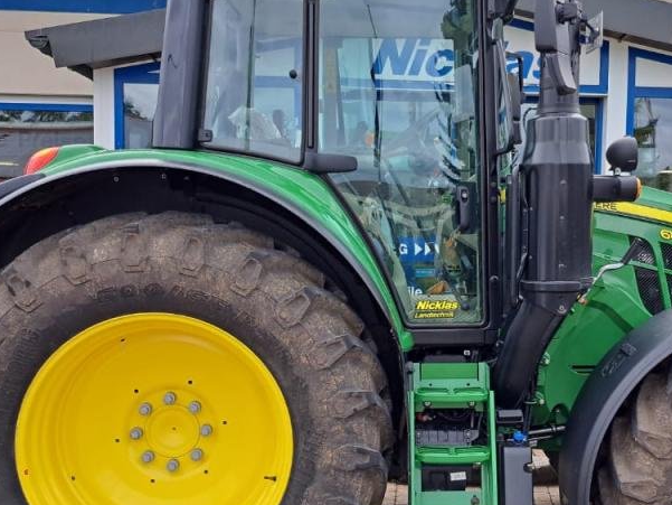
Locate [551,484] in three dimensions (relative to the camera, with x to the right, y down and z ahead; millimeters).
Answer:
(964, 1035, 4155)

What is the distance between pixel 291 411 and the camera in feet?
11.1

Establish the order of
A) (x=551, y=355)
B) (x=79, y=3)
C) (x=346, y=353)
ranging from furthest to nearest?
(x=79, y=3) → (x=551, y=355) → (x=346, y=353)

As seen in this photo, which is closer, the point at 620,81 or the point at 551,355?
the point at 551,355

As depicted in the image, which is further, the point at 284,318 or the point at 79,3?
the point at 79,3

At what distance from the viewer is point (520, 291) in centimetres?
364

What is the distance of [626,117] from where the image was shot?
26.9 ft

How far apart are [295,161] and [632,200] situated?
51.7 inches

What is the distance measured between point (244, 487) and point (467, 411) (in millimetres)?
903

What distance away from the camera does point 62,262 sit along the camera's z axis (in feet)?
11.2

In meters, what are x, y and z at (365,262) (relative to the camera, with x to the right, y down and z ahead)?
(0.11, 0.04, 3.52)

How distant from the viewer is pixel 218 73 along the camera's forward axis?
379 centimetres

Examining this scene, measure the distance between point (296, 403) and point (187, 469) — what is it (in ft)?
1.83

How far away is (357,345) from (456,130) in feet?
3.21

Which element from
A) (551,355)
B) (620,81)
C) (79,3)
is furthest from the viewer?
(79,3)

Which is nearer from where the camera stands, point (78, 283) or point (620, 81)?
point (78, 283)

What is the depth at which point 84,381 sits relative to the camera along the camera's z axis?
11.8 ft

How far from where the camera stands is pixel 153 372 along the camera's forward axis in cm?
361

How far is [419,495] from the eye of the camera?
3478 mm

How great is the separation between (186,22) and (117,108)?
16.4 ft

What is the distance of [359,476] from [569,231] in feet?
3.82

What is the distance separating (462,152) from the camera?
375 cm

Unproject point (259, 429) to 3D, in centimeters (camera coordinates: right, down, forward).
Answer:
(-28, 65, 355)
